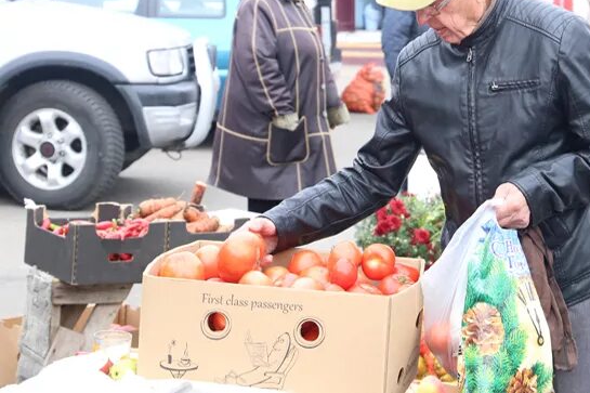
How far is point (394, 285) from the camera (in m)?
3.469
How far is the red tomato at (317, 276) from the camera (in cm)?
344.2
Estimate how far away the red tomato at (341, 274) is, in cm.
342.4
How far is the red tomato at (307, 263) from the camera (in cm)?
356.1
